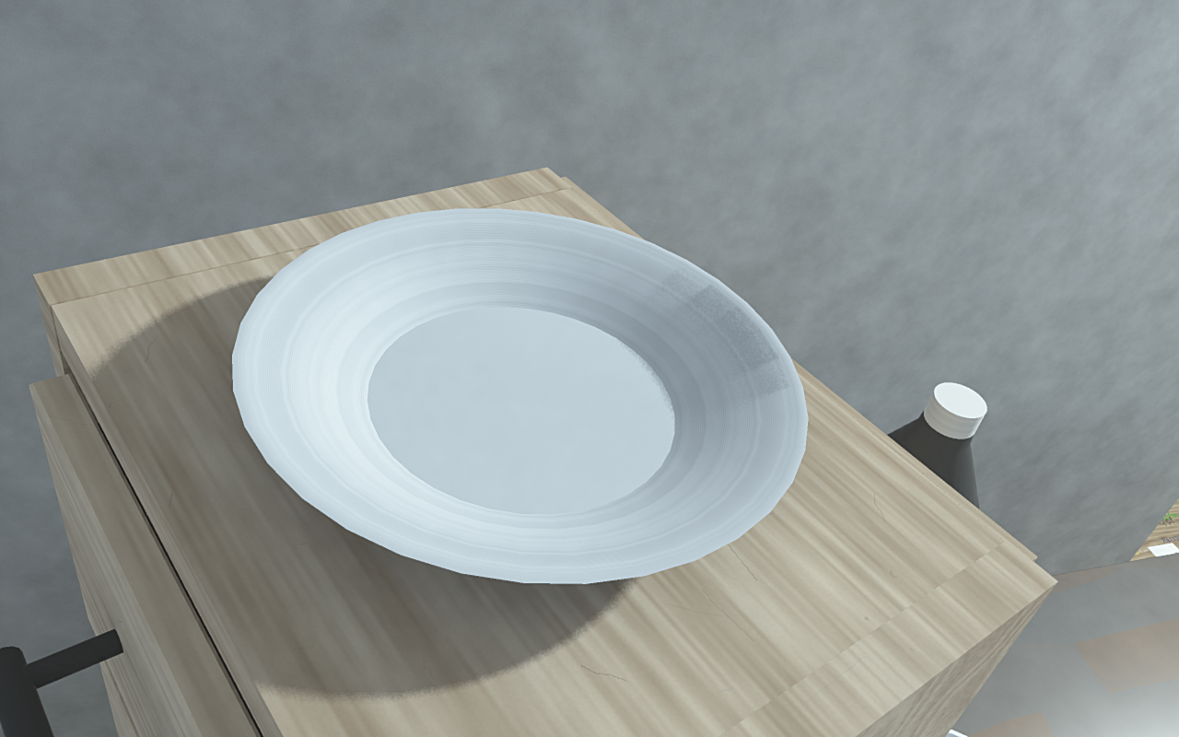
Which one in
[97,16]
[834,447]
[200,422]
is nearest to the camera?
[200,422]

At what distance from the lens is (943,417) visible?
54.8cm

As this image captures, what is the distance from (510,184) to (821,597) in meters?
0.217

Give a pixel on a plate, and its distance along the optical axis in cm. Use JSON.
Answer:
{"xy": [519, 395], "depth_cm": 29.7}

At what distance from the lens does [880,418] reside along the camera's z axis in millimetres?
1124

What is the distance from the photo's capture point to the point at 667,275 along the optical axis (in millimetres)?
337

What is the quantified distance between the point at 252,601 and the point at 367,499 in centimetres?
3.5

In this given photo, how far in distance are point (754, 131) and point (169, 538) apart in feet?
2.160

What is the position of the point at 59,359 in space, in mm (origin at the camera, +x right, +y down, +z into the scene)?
(-170, -3, 316)

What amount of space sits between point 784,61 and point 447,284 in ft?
1.768

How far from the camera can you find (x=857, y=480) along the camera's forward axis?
0.978ft

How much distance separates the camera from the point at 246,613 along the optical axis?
228 millimetres

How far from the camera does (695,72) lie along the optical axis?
0.761 metres

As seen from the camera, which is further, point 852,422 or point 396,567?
point 852,422

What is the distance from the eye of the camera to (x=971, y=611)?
0.264 m

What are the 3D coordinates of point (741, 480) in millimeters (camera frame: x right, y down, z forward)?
(41, 30, 266)

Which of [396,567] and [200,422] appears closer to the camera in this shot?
[396,567]

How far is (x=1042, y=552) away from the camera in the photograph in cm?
146.2
